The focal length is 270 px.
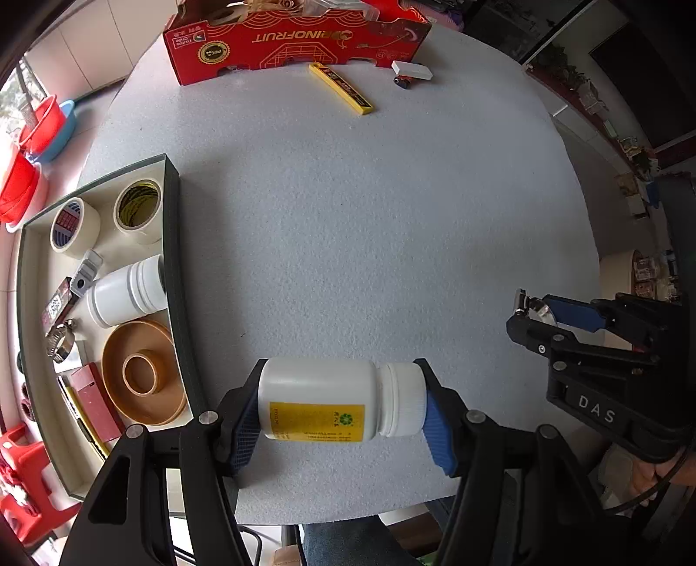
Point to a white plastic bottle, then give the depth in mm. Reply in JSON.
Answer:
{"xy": [330, 399], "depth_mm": 86}

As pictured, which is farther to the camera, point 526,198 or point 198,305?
point 526,198

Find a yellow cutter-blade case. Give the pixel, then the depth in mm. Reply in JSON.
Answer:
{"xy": [342, 89], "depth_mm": 220}

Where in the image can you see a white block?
[412, 70]

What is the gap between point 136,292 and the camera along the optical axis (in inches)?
5.42

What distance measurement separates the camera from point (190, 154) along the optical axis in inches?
7.61

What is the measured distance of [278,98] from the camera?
8.47 inches

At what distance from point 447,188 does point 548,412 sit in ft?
0.988

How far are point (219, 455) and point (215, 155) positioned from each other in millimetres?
234

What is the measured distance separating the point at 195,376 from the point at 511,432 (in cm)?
19.0

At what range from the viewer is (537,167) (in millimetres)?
281

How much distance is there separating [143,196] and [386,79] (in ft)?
0.972

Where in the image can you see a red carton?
(296, 39)

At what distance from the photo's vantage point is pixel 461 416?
2.96 inches

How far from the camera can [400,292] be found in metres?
0.217

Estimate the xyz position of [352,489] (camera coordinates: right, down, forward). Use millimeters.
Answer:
(10, 171, 193)

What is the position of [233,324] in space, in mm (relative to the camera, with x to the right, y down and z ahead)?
(-81, 21, 190)

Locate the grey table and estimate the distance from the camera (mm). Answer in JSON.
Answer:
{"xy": [348, 217], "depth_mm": 215}

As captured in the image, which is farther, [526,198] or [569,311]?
[526,198]

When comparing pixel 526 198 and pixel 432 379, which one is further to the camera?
pixel 526 198

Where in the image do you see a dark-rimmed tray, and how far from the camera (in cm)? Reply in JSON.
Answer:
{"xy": [172, 243], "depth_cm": 16.8}

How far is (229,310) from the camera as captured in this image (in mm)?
190

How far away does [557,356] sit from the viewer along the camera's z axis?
0.318 ft
